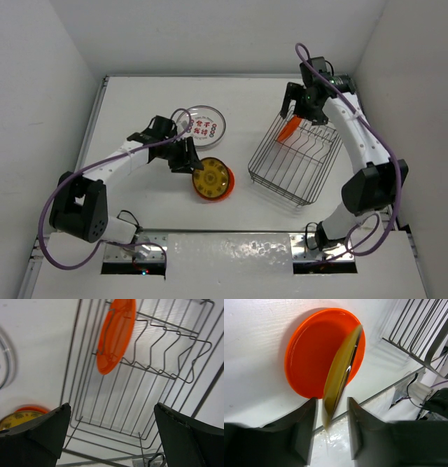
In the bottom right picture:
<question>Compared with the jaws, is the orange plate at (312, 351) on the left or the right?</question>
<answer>Left.</answer>
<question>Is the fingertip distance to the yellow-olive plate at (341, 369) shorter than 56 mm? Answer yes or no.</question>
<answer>Yes.</answer>
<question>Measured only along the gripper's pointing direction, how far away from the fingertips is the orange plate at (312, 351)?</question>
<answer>85 mm.</answer>
